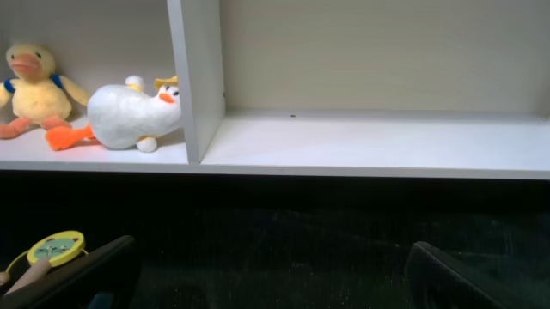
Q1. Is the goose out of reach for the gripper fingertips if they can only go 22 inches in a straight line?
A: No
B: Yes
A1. A

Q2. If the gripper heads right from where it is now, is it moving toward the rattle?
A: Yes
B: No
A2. B

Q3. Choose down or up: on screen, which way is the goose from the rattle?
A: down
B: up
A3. B

